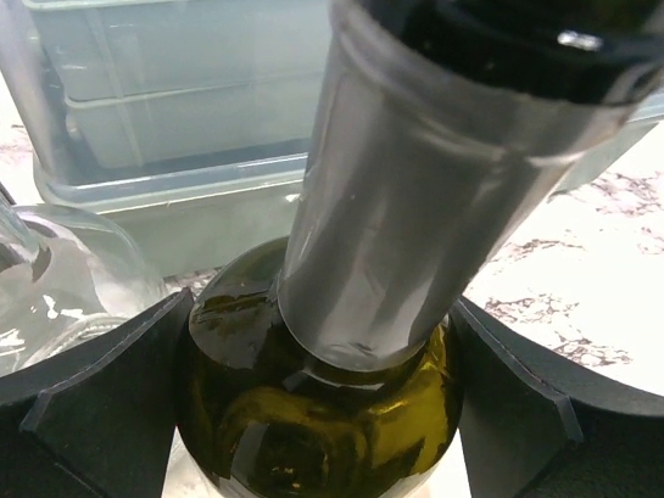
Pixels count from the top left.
Next, the distance between the spot at (98, 396) and the spot at (194, 258). In cm, please.

Around 23.1 cm

Depth order question: does the spot at (194, 258) come after the spot at (323, 169) going away from the camera? (Y/N)

Y

Could you tell me how far apart the spot at (391, 401) and the spot at (474, 423) really are in cm?

Around 2.6 cm

